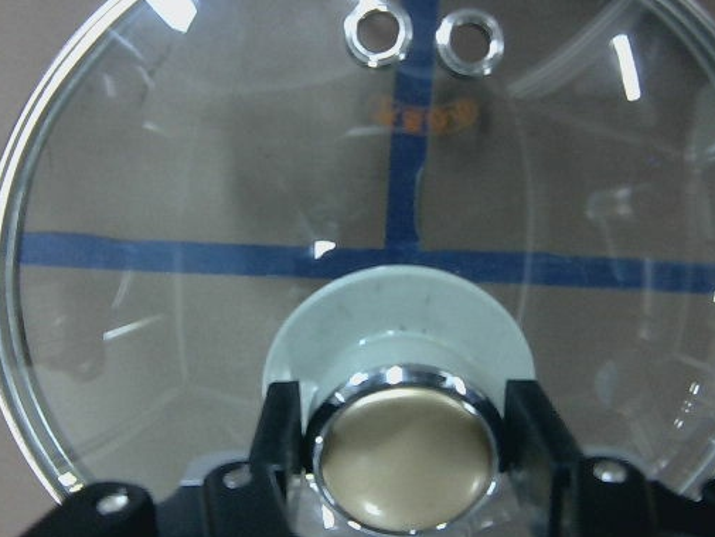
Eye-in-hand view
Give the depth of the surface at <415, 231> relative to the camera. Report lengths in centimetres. Roughly 19.1 cm from the viewpoint.
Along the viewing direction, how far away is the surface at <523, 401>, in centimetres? The depth is 14.1 cm.
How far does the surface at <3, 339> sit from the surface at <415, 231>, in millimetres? Around 130 mm, point to point.
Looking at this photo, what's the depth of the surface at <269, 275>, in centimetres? 19.7 cm from the camera.
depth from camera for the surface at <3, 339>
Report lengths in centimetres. It's 20.4 cm away.
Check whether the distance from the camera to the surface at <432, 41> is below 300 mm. yes
